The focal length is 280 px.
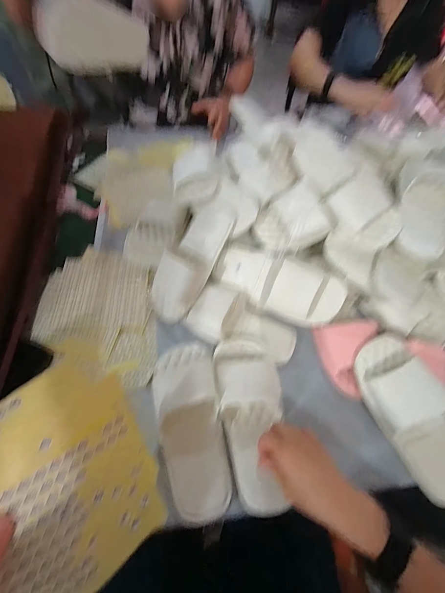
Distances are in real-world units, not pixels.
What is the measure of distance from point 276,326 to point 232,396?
143mm

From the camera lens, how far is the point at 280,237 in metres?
0.499

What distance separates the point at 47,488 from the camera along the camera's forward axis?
0.907 ft

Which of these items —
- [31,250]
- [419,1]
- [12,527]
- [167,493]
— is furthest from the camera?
[419,1]

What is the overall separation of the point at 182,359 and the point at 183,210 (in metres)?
0.300

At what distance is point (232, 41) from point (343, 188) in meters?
0.701

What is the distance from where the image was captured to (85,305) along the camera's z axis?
509 millimetres

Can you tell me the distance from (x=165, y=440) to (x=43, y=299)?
347 millimetres

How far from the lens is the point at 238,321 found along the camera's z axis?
0.502 m

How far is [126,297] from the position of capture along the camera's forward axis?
528 mm

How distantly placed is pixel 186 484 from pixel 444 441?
37.6 centimetres

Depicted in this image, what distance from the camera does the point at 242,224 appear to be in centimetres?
50.0

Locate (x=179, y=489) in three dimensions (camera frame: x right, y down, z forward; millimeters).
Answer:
(-58, 259, 370)

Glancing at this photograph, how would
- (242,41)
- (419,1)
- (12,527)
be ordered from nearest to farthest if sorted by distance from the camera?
(12,527) < (242,41) < (419,1)

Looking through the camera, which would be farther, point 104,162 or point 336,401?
point 104,162

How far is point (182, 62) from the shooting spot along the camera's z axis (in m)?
0.787

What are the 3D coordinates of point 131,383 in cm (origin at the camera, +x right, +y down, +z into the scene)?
(-14.8, 14.2, 44.9)

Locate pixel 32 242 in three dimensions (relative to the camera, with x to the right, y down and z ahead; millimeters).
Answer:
(-345, -98, 500)

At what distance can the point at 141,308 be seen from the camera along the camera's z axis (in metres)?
0.515

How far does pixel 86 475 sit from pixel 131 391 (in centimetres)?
14.8

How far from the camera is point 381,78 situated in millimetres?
1114

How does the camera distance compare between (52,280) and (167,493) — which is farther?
(52,280)

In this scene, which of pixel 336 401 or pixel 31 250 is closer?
pixel 336 401
